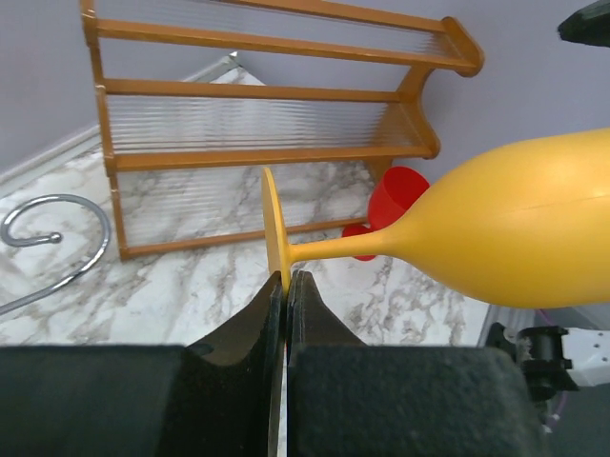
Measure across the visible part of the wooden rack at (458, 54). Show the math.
Actual span ≈ 49.8 cm
Opposite edges: (100, 130), (478, 71)
Span in the image = √((478 - 100)² + (130 - 71)²) = 383 px
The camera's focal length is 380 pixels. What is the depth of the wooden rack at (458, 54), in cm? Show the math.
Depth = focal length × actual span / span in the image = 380 × 49.8 / 383 = 49.4 cm
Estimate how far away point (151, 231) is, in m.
0.55
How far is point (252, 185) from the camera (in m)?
0.66
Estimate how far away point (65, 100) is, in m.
0.55
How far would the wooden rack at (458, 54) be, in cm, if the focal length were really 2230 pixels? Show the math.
Depth = focal length × actual span / span in the image = 2230 × 49.8 / 383 = 290.0 cm
